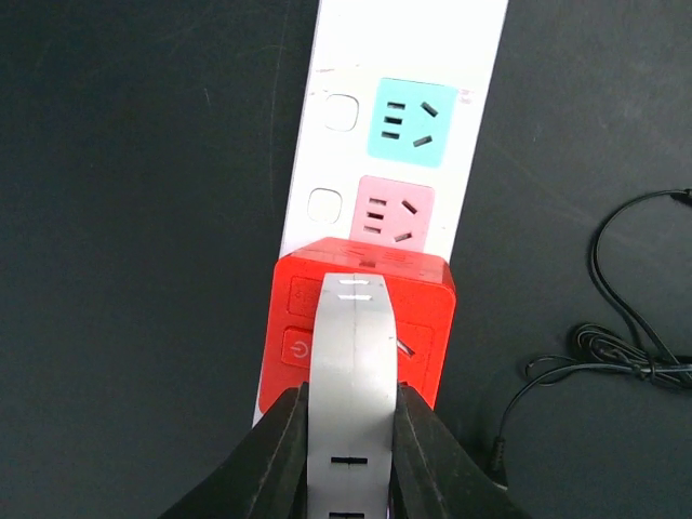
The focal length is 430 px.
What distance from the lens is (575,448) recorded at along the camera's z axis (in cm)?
21.5

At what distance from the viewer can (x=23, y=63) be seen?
252 millimetres

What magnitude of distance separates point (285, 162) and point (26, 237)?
0.598 feet

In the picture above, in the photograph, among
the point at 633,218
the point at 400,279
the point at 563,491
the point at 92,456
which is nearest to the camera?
the point at 400,279

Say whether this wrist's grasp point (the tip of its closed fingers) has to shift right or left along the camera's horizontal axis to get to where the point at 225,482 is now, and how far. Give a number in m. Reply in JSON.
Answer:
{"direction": "left", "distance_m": 0.018}

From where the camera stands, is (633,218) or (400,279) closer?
(400,279)

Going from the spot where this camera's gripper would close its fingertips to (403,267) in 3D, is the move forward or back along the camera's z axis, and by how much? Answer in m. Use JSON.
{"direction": "forward", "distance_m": 0.048}

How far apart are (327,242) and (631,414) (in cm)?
17.3

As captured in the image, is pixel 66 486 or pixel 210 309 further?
pixel 66 486

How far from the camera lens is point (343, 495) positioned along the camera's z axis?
0.081 metres

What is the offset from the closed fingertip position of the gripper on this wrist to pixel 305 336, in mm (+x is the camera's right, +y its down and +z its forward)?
(-14, -10, 39)

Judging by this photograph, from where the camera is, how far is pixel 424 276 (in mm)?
134

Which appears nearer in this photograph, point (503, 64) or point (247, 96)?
point (503, 64)

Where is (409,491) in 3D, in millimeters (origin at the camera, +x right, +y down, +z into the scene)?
(10, 37, 69)

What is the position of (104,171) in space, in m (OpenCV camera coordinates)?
(-0.144, -0.054, 0.250)

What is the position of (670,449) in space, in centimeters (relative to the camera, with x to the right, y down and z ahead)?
(15.8, 9.1, 20.5)

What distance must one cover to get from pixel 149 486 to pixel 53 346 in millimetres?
112

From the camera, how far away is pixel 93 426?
0.918 ft

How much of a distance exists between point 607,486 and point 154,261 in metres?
0.275

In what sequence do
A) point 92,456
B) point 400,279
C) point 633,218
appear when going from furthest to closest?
1. point 92,456
2. point 633,218
3. point 400,279

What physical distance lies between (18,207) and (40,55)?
9.3 cm

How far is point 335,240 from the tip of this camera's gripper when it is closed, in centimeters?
9.7

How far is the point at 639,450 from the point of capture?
0.683 feet

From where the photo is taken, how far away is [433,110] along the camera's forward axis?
18.0 cm

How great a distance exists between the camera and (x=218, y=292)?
0.245 meters

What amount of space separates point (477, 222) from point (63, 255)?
0.250 metres

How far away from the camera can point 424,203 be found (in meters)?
0.186
